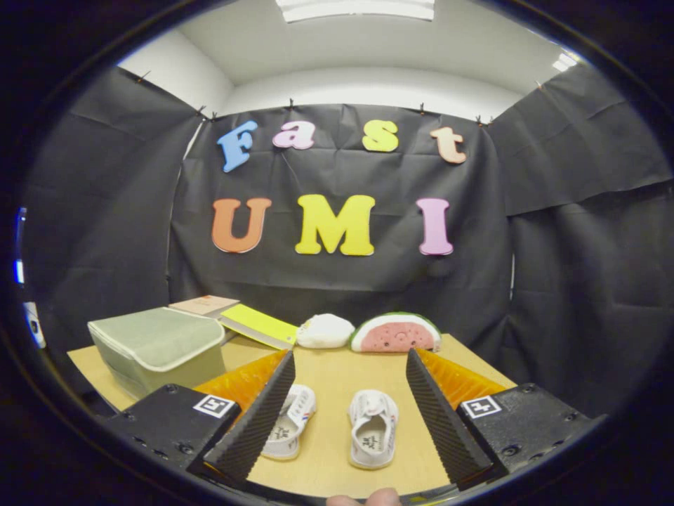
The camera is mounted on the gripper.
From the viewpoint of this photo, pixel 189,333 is 45 cm away.
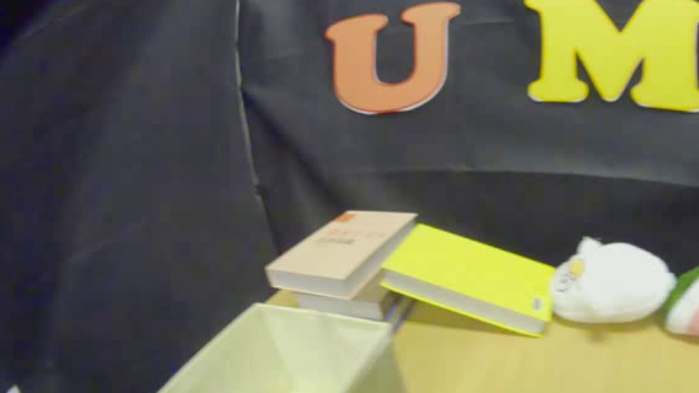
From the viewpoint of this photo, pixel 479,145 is 81 cm away.
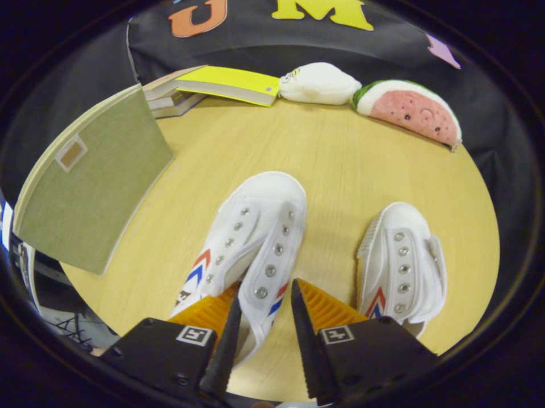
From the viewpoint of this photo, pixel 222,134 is 32 cm away.
